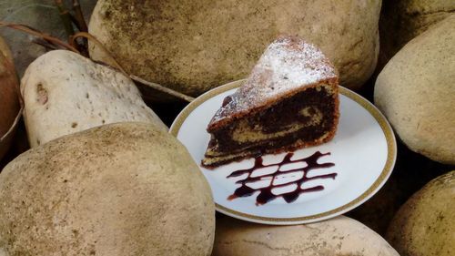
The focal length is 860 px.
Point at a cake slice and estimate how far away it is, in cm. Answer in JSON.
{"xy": [277, 106], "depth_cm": 72.5}
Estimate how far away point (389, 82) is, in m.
0.738
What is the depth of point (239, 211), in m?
0.656
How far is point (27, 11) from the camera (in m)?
0.802
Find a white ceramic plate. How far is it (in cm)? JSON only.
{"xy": [345, 149], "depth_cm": 72.0}
